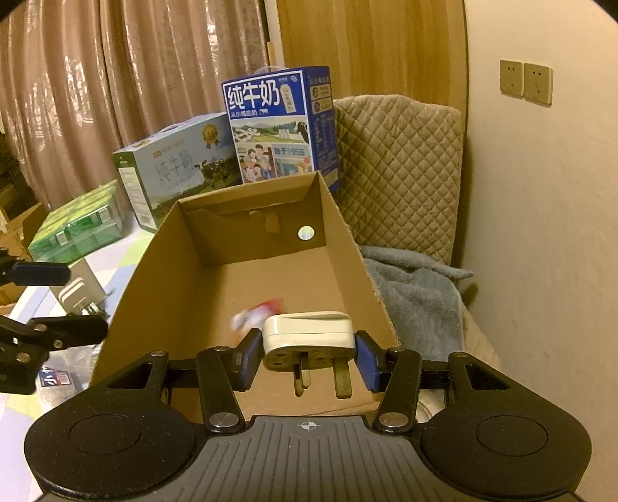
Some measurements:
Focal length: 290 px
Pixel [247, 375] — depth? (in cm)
9.9 cm
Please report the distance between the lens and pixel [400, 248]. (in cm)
78.5 cm
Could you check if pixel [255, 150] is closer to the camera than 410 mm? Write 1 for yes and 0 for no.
0
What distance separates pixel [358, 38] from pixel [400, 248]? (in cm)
57.2 cm
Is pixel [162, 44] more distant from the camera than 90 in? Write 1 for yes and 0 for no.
0
